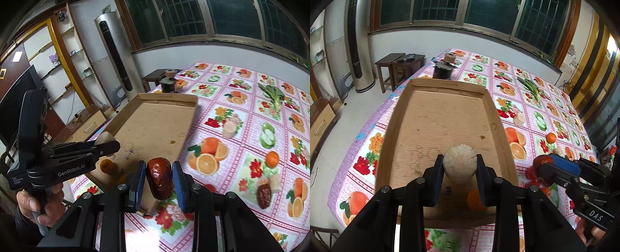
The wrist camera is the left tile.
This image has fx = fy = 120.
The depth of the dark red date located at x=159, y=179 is 10.6 centimetres.
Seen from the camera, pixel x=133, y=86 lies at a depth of 192.5 centimetres.
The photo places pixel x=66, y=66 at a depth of 120.4 centimetres.
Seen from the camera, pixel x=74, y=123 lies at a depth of 156.4 centimetres.
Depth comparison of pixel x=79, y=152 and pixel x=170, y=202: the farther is pixel x=170, y=202.
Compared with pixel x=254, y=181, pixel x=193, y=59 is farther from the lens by 109.3 centimetres.
